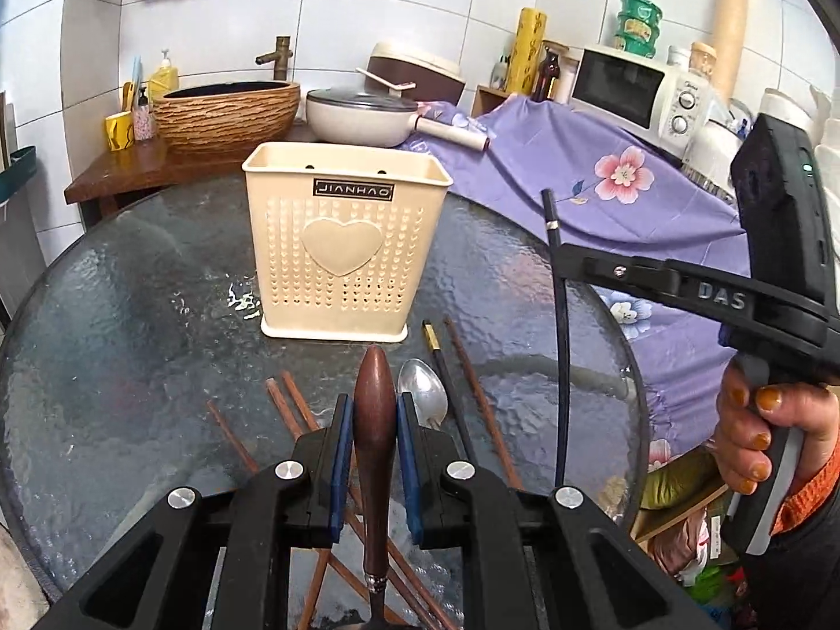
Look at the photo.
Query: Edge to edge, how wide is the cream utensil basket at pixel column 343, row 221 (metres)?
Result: Approximately 0.129 metres.
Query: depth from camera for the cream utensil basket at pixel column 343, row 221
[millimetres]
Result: It's about 237 millimetres away.
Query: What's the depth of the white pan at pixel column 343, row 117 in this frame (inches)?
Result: 27.8 inches from the camera.
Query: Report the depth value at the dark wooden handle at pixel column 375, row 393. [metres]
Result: The camera is 0.110 metres from the dark wooden handle at pixel column 375, row 393.
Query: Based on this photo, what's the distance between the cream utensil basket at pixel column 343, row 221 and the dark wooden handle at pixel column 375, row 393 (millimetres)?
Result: Roughly 156 millimetres.
